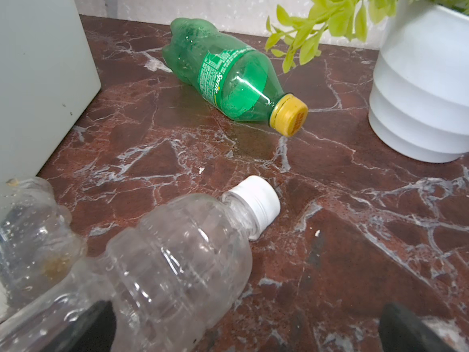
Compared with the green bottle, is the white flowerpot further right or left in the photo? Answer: right
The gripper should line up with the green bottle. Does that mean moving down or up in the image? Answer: up
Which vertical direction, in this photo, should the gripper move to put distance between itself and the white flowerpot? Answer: down
